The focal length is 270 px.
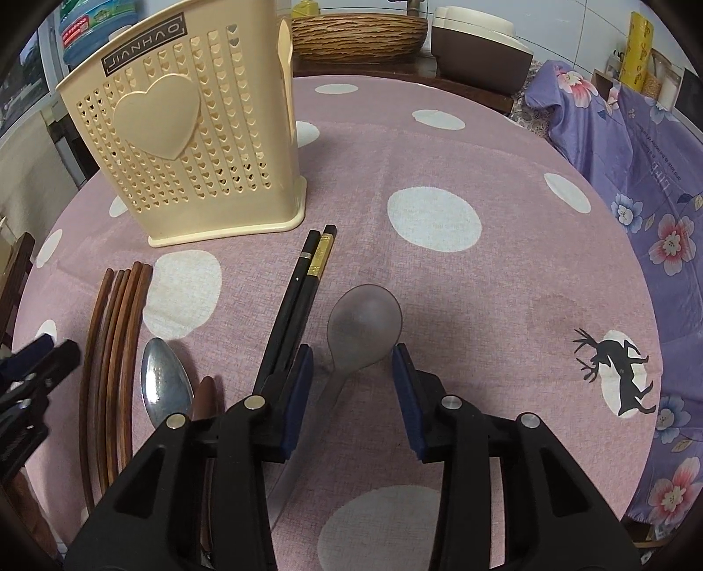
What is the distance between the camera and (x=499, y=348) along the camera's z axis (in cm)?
12.7

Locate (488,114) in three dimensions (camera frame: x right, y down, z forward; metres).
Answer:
(0.211, -0.263, 0.319)

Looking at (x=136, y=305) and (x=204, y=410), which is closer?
(x=204, y=410)

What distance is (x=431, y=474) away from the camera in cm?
9.5

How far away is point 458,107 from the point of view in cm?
32.3

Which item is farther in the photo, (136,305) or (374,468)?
(136,305)

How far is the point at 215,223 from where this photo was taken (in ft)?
0.541

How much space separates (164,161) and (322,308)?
126 millimetres

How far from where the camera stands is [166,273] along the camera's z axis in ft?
0.509

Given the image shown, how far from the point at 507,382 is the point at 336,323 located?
0.096m

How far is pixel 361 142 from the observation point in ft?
0.793

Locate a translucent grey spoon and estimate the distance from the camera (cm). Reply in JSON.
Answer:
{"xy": [366, 321], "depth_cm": 13.7}

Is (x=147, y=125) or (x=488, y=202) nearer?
(x=147, y=125)

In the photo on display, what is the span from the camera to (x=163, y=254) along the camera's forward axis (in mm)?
165

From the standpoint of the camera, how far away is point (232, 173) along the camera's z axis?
13.4 cm

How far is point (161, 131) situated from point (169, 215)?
68mm

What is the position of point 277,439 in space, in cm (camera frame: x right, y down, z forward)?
(-2.0, 4.2, 6.3)

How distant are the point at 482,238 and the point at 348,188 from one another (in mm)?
106
